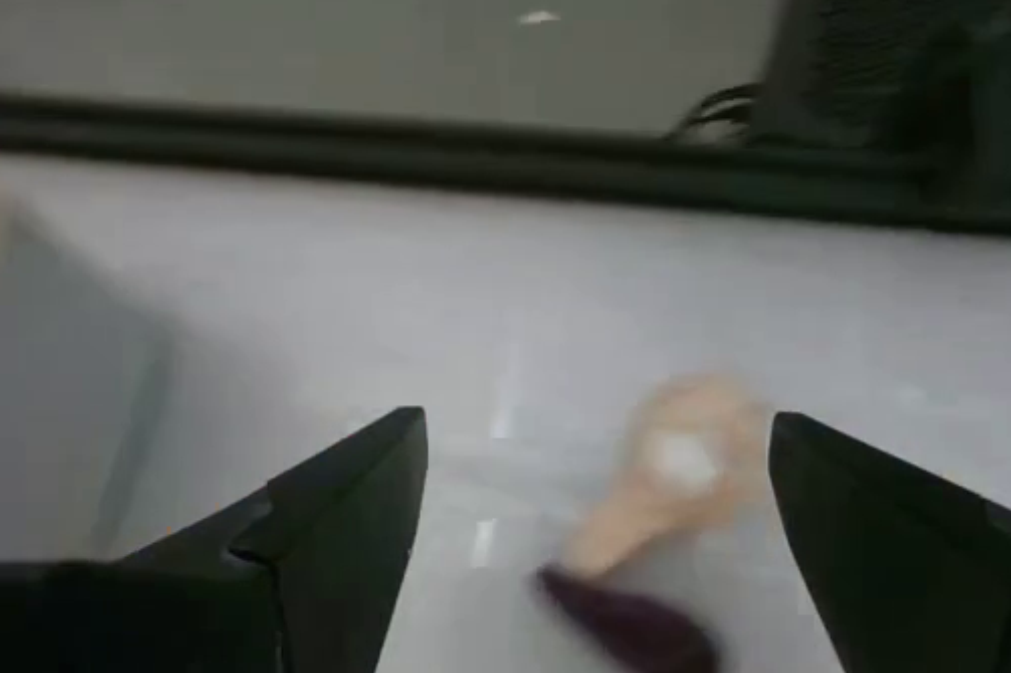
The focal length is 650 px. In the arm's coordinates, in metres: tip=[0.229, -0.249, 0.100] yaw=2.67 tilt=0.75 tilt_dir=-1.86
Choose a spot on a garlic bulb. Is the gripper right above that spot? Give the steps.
Garlic bulb: pixel (682, 459)
Where the gripper would land: (632, 491)
Gap right in the image ≈ 0.015 m
Gap up in the image ≈ 0.006 m
Image right, in the arm's axes = (cos(yaw), sin(yaw)) = (cos(2.67), sin(2.67)) = (-0.891, 0.454)
Image up, in the arm's axes = (-sin(yaw), cos(yaw)) = (-0.454, -0.891)
Move = gap right · image right + gap up · image up = 0.015 · (-0.891, 0.454) + 0.006 · (-0.454, -0.891) = (-0.016, 0.001) m
Target = tip + move = (0.229, -0.249) + (-0.016, 0.001) = (0.213, -0.248) m
Length of the move = √((-0.016)² + 0.001²) = 0.016 m
Lined up (within 0.02 m)? 0.016 < 0.02, so yes
